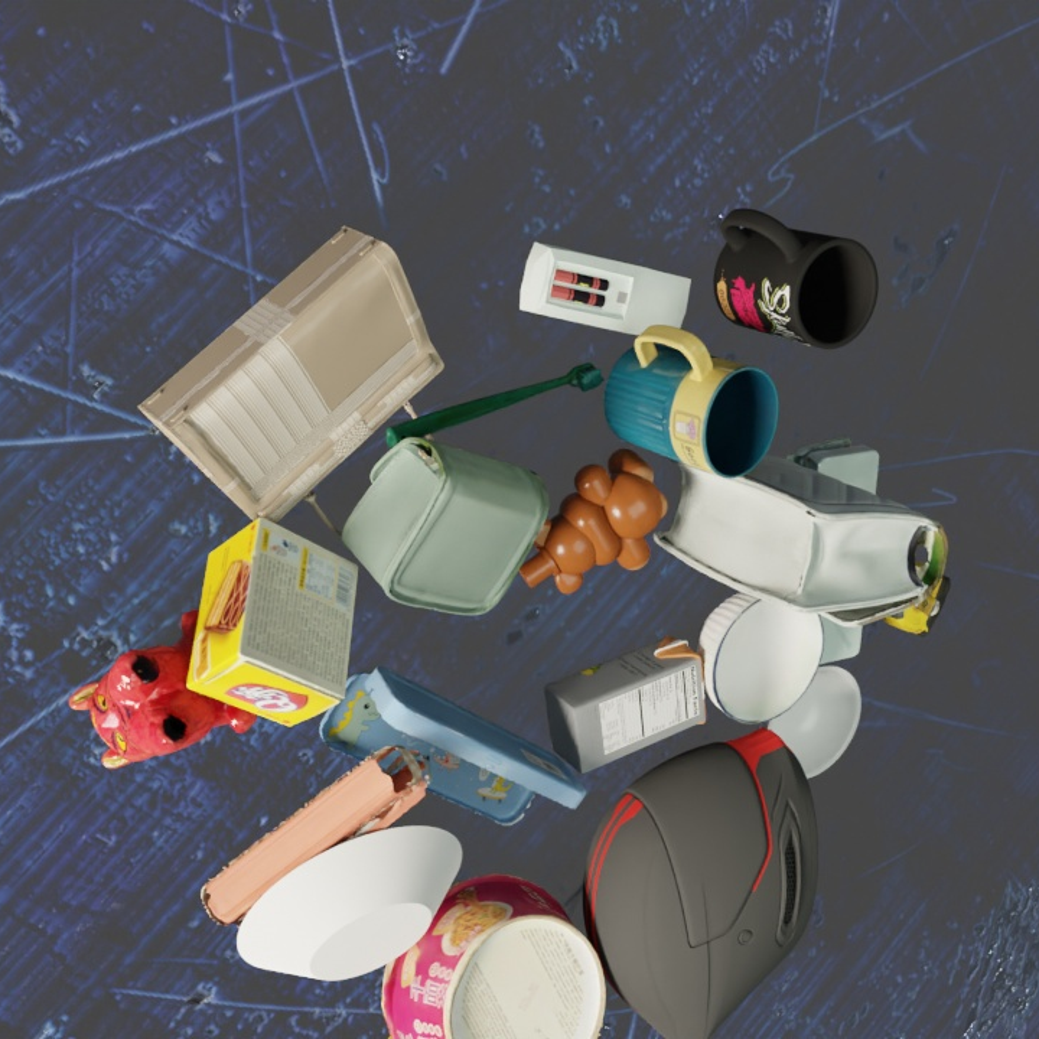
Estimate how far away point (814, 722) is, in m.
1.180
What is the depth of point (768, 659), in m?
1.095
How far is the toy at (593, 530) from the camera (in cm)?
101.2
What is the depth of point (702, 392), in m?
0.930
